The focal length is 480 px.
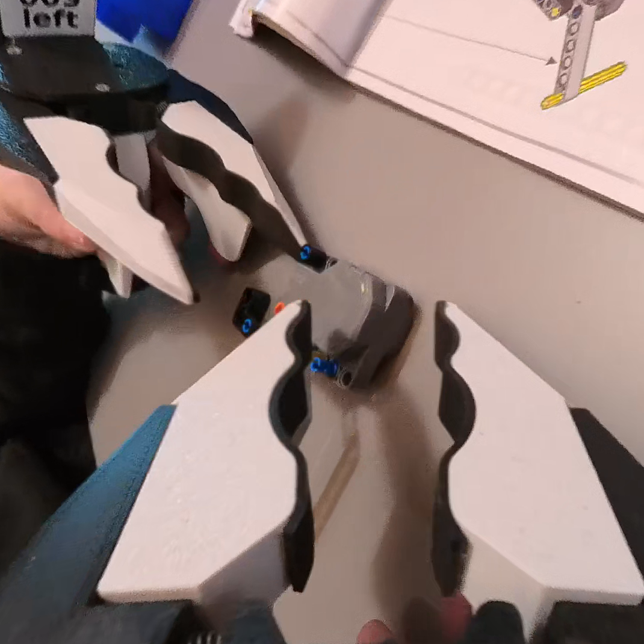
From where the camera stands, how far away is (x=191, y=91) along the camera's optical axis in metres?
0.252

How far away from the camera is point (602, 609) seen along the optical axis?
5.5cm

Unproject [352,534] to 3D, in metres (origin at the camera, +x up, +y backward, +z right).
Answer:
(-0.075, -0.165, 0.012)

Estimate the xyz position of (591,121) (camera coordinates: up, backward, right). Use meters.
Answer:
(0.056, -0.134, 0.078)

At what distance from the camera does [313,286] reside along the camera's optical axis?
17.8 cm

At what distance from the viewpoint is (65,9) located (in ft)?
0.785

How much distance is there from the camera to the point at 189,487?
77 mm

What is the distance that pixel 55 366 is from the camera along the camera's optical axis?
1.193 feet

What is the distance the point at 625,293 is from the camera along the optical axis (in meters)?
0.117

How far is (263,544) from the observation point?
0.221 feet

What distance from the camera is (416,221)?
17.9cm

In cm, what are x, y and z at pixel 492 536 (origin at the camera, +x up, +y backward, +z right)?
(-3.1, -6.5, 2.5)
